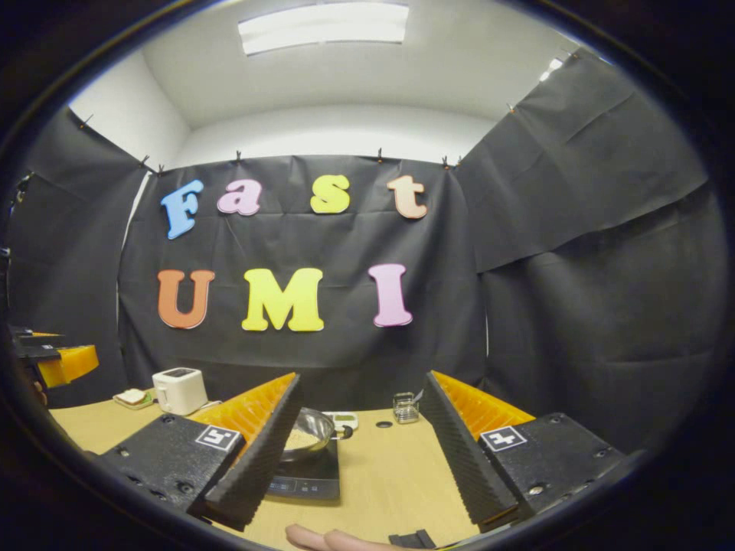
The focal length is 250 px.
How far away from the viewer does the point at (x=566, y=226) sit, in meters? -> approximately 0.640 meters
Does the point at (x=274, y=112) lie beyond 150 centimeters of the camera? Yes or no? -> yes
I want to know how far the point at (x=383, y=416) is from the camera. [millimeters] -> approximately 745 millimeters
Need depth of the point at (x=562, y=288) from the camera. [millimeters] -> approximately 673 millimeters
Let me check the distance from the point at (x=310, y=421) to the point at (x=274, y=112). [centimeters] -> approximately 280.1 centimeters
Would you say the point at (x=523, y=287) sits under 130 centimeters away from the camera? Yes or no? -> yes
